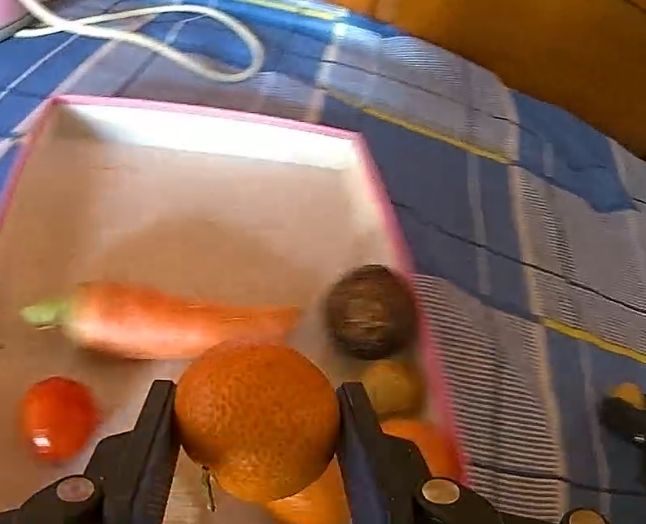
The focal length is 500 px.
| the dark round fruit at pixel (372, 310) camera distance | 0.216 m. |
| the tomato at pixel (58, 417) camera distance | 0.148 m. |
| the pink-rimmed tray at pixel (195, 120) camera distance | 0.275 m. |
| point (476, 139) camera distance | 0.405 m. |
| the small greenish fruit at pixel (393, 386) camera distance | 0.203 m. |
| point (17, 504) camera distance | 0.140 m. |
